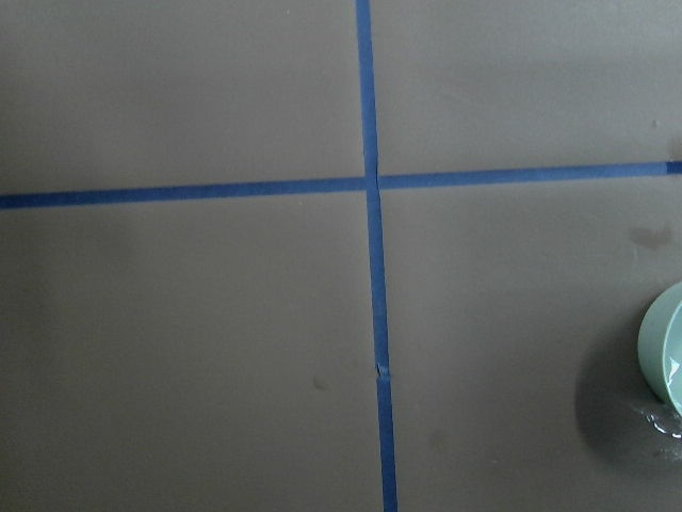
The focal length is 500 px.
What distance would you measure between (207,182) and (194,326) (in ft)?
0.327

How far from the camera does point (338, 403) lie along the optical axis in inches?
13.67

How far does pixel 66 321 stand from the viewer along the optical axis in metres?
0.340

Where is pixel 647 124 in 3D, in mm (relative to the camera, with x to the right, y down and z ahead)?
(217, -95, 350)

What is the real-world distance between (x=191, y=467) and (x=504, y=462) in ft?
0.723

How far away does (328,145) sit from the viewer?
0.344 metres

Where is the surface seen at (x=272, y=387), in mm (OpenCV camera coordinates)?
(-48, 90, 345)

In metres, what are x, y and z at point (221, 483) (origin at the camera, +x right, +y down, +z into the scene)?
(-0.084, 0.157, 0.345)

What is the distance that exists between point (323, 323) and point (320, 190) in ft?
0.304

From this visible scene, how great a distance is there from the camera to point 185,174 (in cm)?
34.1

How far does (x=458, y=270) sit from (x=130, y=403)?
246mm

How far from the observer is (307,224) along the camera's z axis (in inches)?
13.55

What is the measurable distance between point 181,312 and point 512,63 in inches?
11.31

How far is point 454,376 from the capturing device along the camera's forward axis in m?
0.350

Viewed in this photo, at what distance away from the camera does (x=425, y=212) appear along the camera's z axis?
1.137 feet

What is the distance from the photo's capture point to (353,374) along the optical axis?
34.7cm

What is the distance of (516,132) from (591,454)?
0.236 meters

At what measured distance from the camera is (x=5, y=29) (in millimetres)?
334
